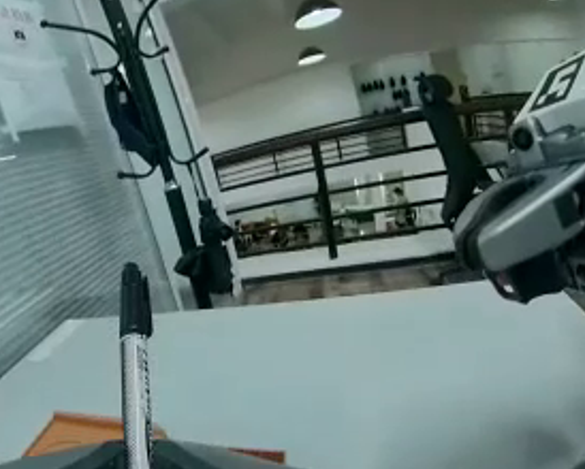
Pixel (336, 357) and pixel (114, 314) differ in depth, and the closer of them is pixel (336, 357).
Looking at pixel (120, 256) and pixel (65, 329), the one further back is pixel (120, 256).
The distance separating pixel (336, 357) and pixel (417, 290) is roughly 0.220 m.
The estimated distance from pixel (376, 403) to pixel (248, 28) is 4.834 m.
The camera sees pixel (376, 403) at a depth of 0.361 m.
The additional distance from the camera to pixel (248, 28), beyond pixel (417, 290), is 3.588 m.
